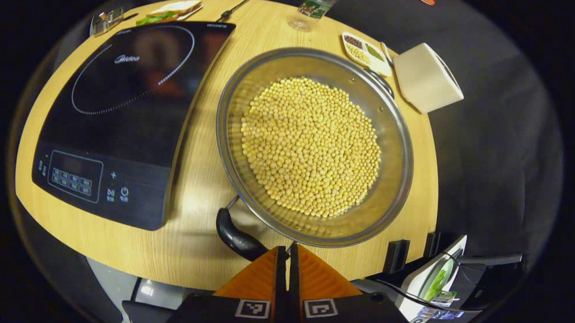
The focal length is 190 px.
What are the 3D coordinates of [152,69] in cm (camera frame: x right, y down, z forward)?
(-16.9, -13.7, 15.5)

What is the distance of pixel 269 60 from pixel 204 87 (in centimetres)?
9.8

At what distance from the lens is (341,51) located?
35.6 cm

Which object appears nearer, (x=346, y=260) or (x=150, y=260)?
(x=150, y=260)

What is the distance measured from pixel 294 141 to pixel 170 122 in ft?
0.472

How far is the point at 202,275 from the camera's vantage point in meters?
0.155

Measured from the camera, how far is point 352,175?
24.1cm

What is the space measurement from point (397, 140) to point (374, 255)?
0.217 m

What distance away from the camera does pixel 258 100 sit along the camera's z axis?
0.733ft

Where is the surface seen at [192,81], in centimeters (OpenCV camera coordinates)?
(-10.7, -10.6, 17.2)

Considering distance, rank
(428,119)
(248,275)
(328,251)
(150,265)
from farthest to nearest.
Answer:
(428,119) → (328,251) → (150,265) → (248,275)

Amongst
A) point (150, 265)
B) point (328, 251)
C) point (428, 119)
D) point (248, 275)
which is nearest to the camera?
point (248, 275)

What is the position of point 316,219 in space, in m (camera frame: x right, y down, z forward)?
(0.034, 0.078, 0.206)

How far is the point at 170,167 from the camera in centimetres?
14.7

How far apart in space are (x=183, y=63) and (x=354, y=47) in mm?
408

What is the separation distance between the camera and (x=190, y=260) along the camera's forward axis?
6.17 inches

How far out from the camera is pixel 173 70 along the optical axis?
0.166 meters

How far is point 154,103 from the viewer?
151 mm

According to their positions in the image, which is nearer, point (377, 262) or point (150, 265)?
point (150, 265)

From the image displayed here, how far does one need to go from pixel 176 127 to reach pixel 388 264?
39.0cm

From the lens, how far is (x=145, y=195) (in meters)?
0.131

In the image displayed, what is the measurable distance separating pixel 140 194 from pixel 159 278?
0.408 feet

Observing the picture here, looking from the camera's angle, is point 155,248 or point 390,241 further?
point 390,241
